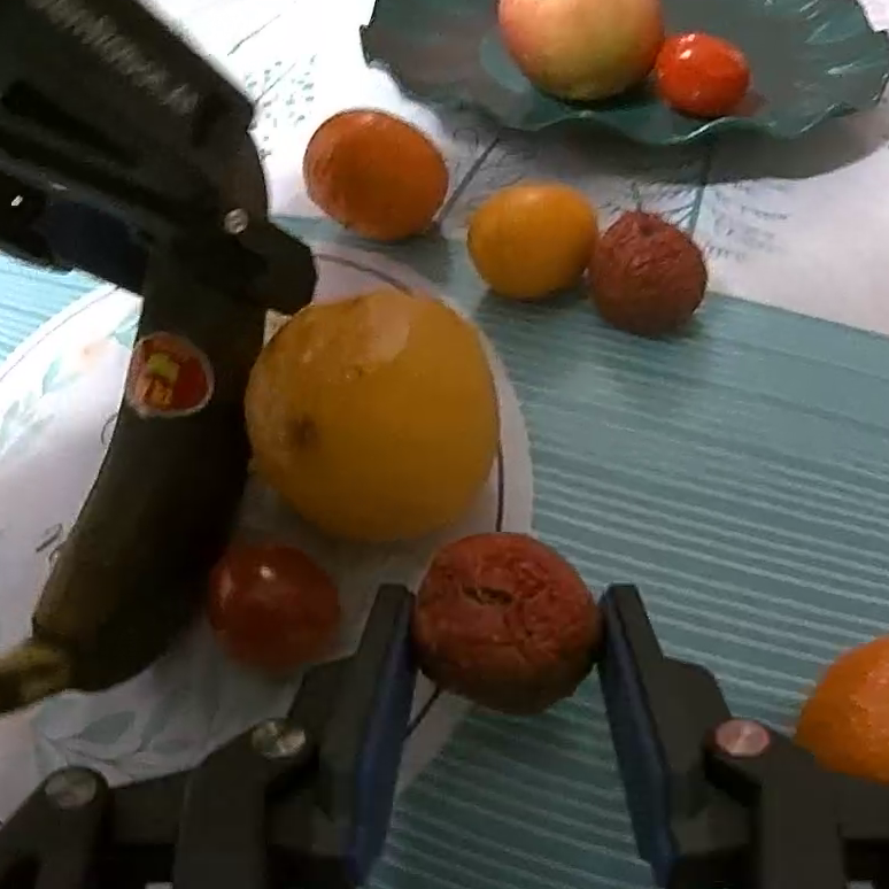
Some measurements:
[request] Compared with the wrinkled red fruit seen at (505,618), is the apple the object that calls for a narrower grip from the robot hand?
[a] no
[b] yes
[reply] a
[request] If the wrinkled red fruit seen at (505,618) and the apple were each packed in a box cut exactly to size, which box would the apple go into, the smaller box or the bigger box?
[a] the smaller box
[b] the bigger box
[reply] b
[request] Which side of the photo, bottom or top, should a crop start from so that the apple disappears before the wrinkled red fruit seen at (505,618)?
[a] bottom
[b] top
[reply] b
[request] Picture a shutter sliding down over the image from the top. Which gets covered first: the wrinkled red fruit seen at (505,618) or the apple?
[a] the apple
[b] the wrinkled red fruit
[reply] a
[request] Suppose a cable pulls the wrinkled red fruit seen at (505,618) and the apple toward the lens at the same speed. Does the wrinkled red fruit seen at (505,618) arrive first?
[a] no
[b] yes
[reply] b
